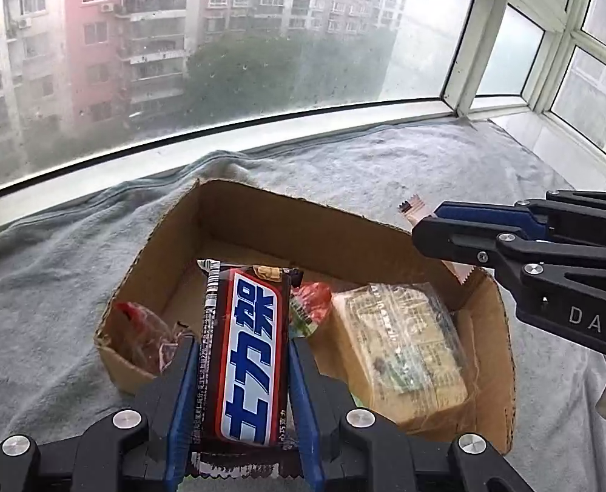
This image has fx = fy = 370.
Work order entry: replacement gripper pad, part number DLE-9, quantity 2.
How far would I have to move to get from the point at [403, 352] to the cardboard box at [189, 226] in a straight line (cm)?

Around 18.4 centimeters

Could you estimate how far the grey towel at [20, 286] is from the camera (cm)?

Around 23.6 centimeters

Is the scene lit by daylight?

Yes, soft daylight comes in through the windows.

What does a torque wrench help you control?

It helps you control how tightly a bolt or nut is fastened.

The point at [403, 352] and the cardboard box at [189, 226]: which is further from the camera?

The cardboard box

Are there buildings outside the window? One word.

Yes

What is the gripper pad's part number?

The gripper pad's part number is DLE-9.

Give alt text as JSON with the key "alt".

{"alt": "A gripper holding a wrapped snack bar above an open cardboard box of packaged snacks by a window"}

